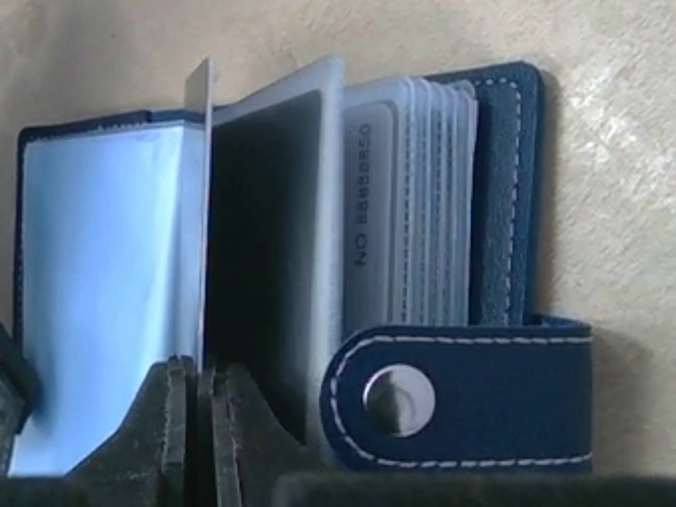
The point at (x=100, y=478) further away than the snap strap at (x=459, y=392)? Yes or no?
No

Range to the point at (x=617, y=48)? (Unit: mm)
145

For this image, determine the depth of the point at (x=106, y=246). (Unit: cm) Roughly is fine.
21

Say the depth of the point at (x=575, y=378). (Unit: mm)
129

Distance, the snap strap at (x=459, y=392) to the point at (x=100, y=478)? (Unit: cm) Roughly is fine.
6

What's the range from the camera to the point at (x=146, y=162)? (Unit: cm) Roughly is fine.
20

